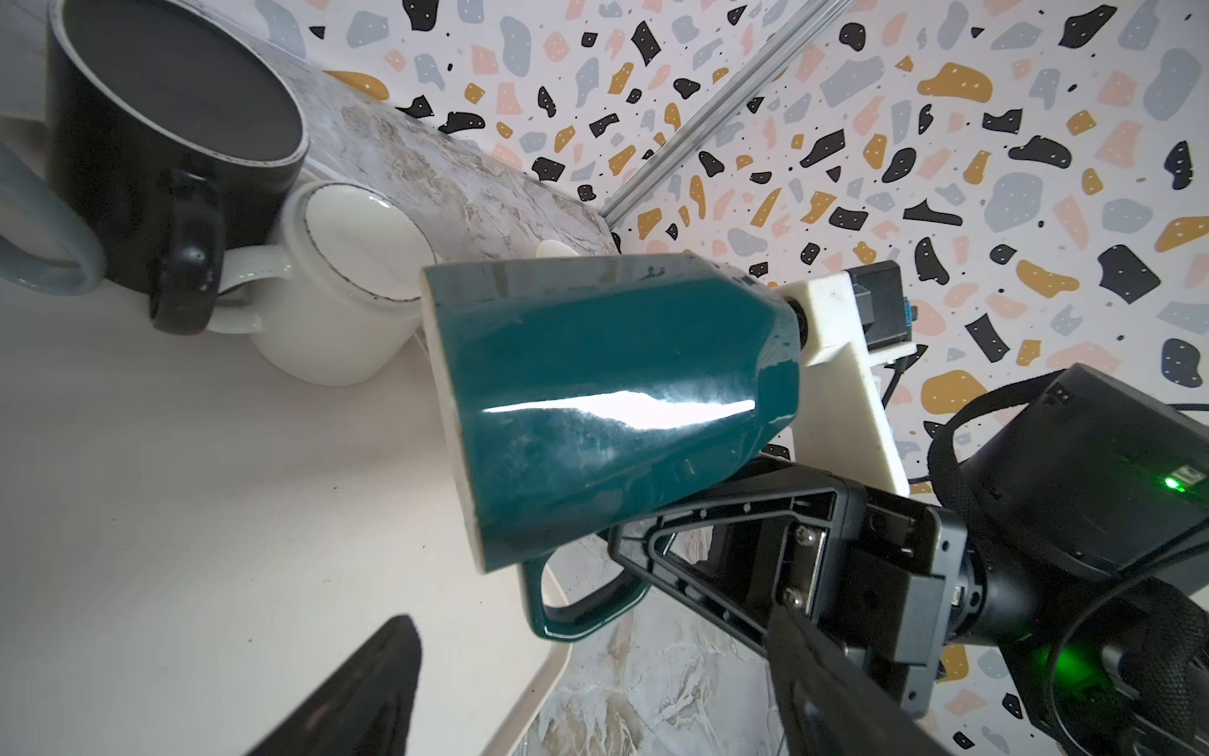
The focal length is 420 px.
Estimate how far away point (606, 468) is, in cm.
10.0
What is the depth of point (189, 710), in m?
0.165
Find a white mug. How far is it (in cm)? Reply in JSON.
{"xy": [341, 313], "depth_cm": 20.5}
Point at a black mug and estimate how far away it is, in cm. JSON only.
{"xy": [171, 130], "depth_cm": 15.6}
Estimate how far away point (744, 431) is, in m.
0.119
